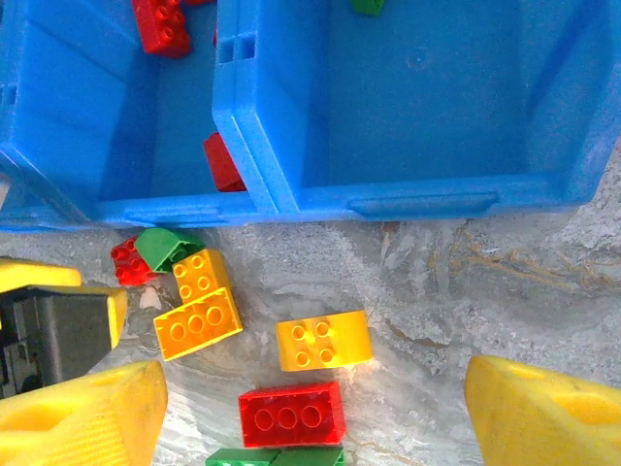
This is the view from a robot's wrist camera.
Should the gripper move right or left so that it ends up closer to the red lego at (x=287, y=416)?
Left
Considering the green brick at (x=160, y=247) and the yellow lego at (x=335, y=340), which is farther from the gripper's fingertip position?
The green brick
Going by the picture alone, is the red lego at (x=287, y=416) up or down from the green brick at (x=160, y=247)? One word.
Down
